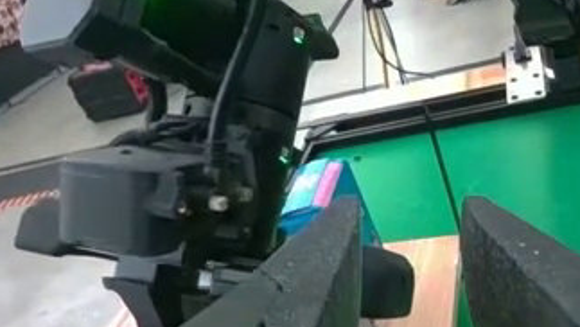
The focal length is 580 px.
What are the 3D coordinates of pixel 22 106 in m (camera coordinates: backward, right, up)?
(-5.610, -2.429, 0.531)

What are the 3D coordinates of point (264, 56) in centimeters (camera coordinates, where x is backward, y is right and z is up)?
(-27.5, -1.1, 5.1)

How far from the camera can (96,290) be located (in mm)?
2521

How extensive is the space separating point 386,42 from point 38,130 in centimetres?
408.6

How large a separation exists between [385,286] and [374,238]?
9.67 inches

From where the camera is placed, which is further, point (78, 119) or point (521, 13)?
point (78, 119)

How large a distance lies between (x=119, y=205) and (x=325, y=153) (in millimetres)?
634

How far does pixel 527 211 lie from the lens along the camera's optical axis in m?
0.564

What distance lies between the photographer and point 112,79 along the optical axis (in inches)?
167.80

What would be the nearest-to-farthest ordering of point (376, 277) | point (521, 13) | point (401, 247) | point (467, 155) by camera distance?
point (376, 277)
point (401, 247)
point (521, 13)
point (467, 155)

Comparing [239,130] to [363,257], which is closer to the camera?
[363,257]

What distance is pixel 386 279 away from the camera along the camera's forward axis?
233 mm

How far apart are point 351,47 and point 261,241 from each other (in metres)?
3.684

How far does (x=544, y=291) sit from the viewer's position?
0.066 m

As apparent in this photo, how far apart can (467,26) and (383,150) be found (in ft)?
9.514

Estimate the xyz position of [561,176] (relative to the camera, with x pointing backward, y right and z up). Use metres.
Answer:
(-0.589, 0.287, -0.015)

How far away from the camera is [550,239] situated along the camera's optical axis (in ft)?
0.267

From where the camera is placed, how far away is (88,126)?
4.475 metres

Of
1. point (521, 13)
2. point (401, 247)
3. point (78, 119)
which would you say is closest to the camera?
point (401, 247)

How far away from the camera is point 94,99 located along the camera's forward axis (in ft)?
14.431

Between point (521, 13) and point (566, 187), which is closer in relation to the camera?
point (566, 187)

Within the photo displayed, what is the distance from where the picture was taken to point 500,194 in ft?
1.979

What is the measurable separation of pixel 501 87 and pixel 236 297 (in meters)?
0.773
